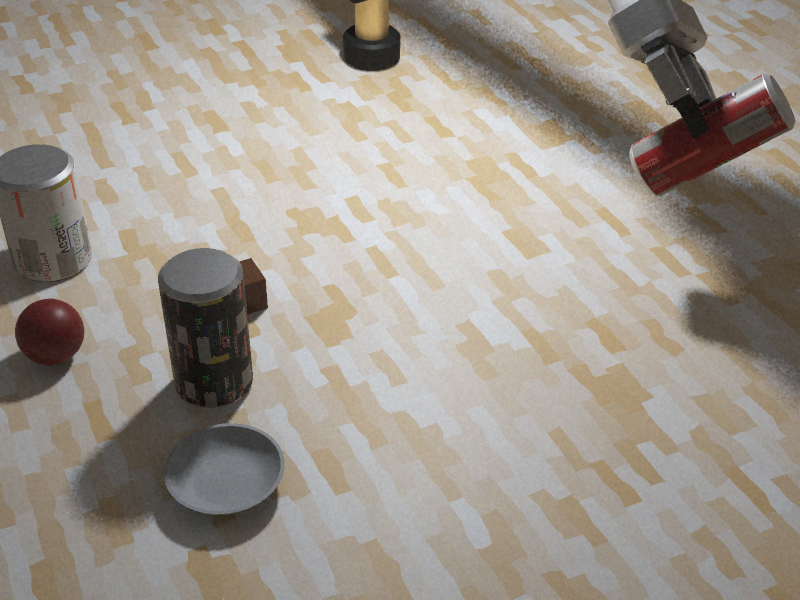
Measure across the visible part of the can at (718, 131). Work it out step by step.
Real size ~ 13.7 cm
Edge pixels: (636, 174), (785, 97)
Size in pixels = sqrt((785 - 636)**2 + (174 - 97)**2) = 168 px
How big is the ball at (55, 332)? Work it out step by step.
Real size ~ 5.5 cm
Edge pixels: (15, 332), (83, 332)
Size in pixels = 83 - 15 = 68 px
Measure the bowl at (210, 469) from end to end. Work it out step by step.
Real size ~ 9.1 cm
Edge pixels: (164, 469), (283, 469)
Size in pixels = 283 - 164 = 119 px
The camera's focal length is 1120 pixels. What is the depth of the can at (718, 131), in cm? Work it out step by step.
Depth = focal length * real size / size in pixels = 1120 * 13.7 / 168 = 91.3 cm
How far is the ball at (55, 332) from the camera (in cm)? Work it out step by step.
Depth = focal length * real size / size in pixels = 1120 * 5.5 / 68 = 90.6 cm
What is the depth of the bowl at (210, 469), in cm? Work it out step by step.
Depth = focal length * real size / size in pixels = 1120 * 9.1 / 119 = 85.6 cm
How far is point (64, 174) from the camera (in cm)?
99.8
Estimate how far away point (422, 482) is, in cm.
87.1
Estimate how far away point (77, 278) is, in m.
1.057
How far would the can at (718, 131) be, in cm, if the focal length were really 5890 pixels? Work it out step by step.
Depth = focal length * real size / size in pixels = 5890 * 13.7 / 168 = 480.3 cm
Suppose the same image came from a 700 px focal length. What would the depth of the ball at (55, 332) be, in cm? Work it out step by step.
Depth = focal length * real size / size in pixels = 700 * 5.5 / 68 = 56.6 cm
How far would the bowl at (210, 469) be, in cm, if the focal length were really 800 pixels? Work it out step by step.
Depth = focal length * real size / size in pixels = 800 * 9.1 / 119 = 61.2 cm
